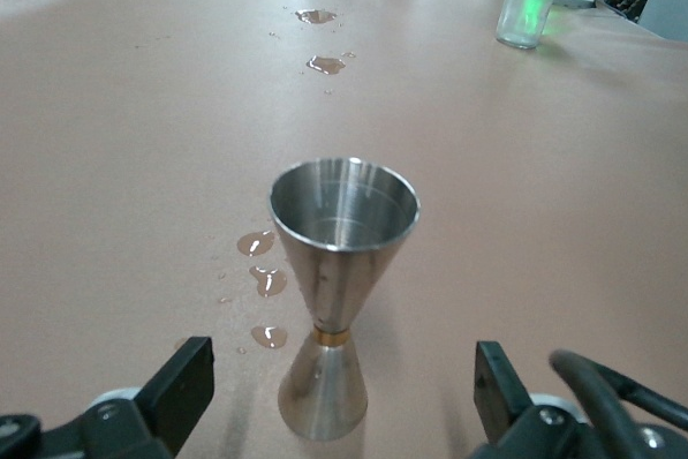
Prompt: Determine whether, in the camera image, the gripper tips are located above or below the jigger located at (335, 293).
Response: In the camera image, the gripper tips are below the jigger located at (335, 293).

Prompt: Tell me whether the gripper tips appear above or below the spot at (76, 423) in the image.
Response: In the image, the gripper tips are above the spot at (76, 423).

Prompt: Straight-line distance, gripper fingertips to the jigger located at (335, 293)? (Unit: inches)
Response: It measures 1.5 inches.

